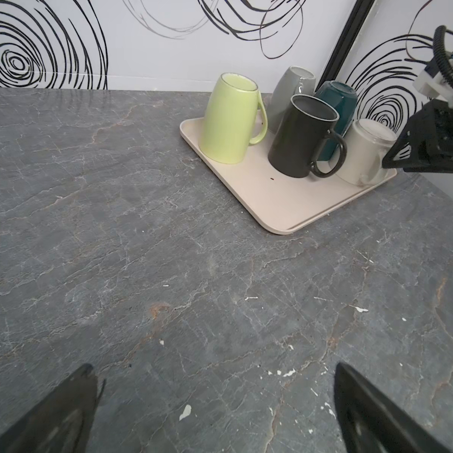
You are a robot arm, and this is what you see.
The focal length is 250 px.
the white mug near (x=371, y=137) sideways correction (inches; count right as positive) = 9.8
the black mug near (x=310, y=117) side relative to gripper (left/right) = right
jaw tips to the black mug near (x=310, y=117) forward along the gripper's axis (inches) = 13.2
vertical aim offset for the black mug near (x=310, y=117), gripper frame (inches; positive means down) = -2.3
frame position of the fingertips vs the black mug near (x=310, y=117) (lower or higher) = lower
